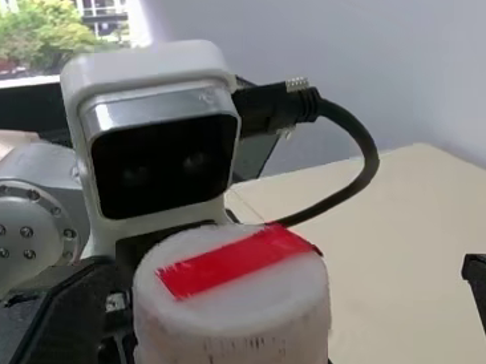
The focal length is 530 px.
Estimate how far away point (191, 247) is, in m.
0.10
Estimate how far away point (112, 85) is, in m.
0.14
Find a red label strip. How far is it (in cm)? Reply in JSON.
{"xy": [197, 275], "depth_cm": 9.7}
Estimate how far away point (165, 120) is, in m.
0.14
